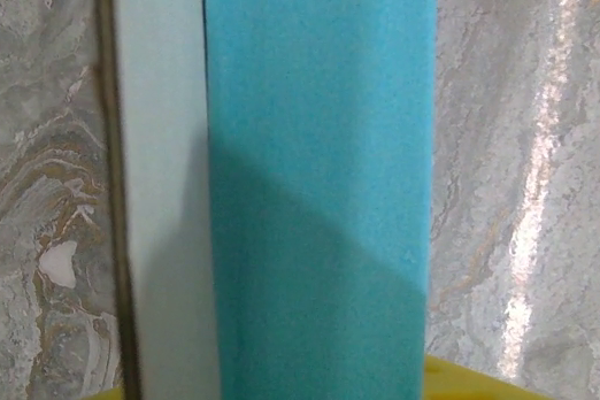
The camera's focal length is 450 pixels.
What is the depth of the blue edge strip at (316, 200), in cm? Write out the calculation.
Actual span ≈ 2.7 cm
Opposite edges: (212, 200), (429, 200)
Span in pixels = 429 − 212 = 217 px
Depth = focal length × actual span ÷ span in pixels = 450 × 2.7 ÷ 217 = 5.6 cm
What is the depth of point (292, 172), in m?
0.06
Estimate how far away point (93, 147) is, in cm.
19.1
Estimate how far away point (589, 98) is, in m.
0.17
